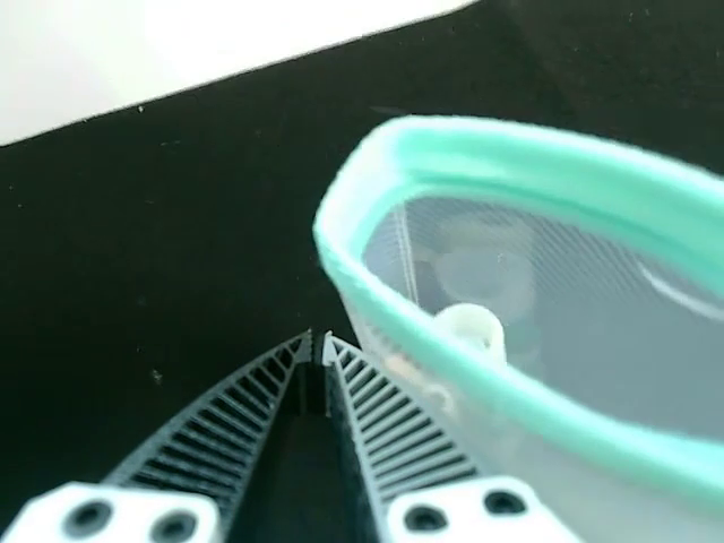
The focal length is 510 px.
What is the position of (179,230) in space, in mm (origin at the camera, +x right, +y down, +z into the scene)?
(-97, -19, 293)

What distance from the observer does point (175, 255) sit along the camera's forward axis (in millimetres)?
289

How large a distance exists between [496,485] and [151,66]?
0.33m

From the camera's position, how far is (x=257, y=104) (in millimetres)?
316

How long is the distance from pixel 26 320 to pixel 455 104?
27.3 centimetres

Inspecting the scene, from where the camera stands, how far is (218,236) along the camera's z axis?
0.959 feet

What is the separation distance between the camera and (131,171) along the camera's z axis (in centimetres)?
30.3

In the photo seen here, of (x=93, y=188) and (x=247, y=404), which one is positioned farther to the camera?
(x=93, y=188)

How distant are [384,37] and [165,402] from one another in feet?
0.83

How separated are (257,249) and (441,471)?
218 millimetres

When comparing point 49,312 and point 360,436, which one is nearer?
point 360,436

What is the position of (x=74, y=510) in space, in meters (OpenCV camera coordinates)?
(-0.038, 0.034, 0.071)

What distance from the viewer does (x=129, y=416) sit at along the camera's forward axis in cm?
26.3

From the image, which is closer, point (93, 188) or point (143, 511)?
point (143, 511)

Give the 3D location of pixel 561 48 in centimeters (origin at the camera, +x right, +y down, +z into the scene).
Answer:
(13.3, -13.5, 32.5)

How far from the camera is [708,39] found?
0.33 m

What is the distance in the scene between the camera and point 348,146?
306mm

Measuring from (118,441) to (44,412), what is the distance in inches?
1.69

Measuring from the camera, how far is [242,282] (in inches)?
11.19

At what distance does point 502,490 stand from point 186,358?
0.22 m

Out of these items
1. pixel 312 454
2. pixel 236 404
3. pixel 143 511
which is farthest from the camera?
pixel 312 454

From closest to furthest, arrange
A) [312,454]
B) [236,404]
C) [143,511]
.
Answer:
[143,511] → [236,404] → [312,454]

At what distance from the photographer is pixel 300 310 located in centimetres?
27.9
